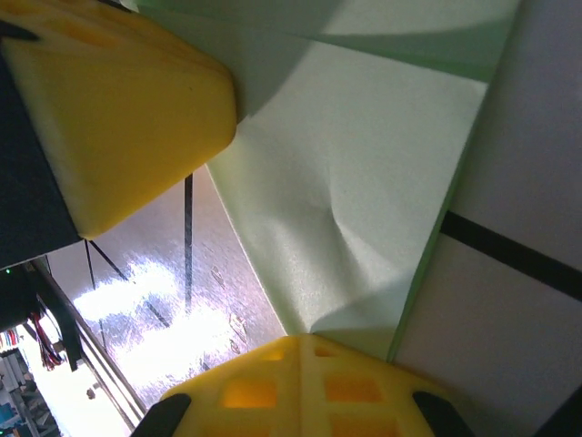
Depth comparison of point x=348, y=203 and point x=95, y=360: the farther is point x=95, y=360.
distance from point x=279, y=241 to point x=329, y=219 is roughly 1.8cm
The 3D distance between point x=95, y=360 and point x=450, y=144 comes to 31.9cm.
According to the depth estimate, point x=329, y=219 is 7.5cm from the camera.
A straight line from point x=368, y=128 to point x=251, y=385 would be 5.4cm long.
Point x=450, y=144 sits 5.4cm from the camera.
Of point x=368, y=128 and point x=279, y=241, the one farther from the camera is point x=279, y=241.
